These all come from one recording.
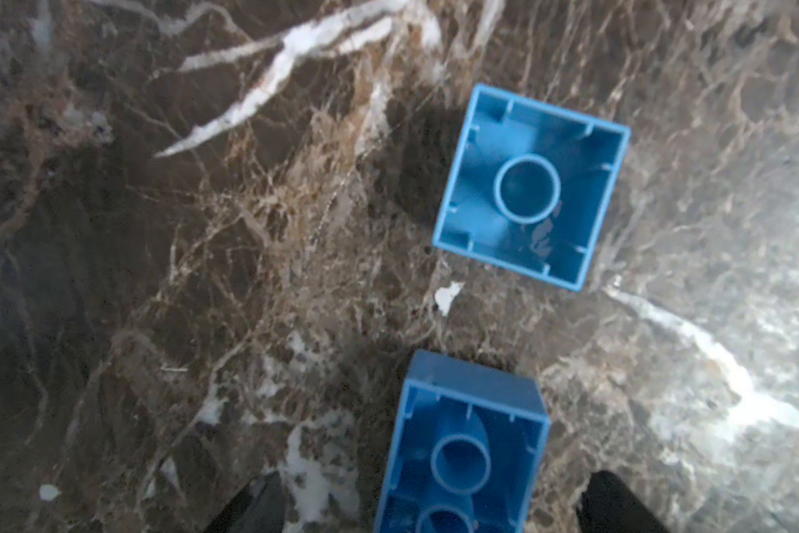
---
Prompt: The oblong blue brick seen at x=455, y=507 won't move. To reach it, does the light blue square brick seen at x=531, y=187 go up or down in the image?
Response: Down.

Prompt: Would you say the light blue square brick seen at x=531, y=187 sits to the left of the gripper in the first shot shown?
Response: Nope.

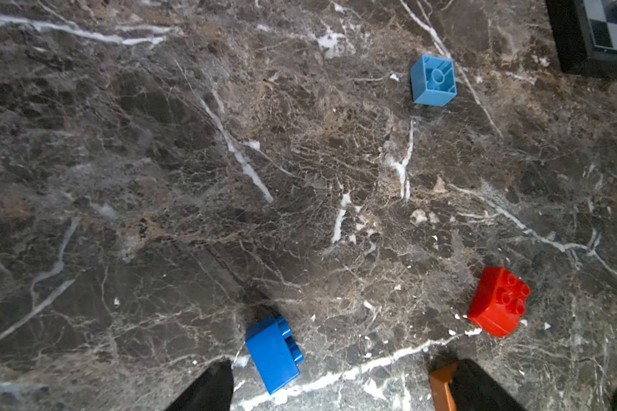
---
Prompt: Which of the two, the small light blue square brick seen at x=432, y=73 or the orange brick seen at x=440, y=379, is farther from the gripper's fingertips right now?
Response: The small light blue square brick.

